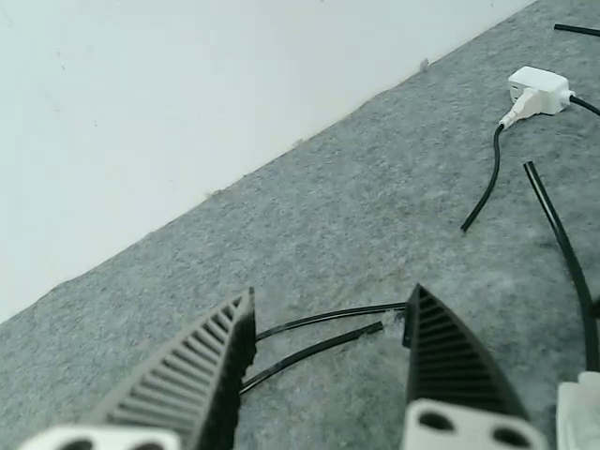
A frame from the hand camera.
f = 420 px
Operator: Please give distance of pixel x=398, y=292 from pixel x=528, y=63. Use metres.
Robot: 0.326 meters
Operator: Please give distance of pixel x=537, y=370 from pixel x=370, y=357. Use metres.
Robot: 0.085 meters
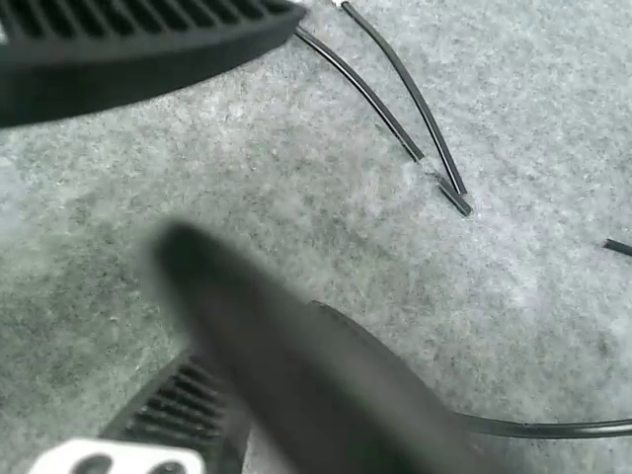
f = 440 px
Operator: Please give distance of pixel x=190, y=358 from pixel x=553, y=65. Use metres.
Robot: 0.255 meters
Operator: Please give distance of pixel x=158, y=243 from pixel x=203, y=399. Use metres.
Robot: 0.113 meters
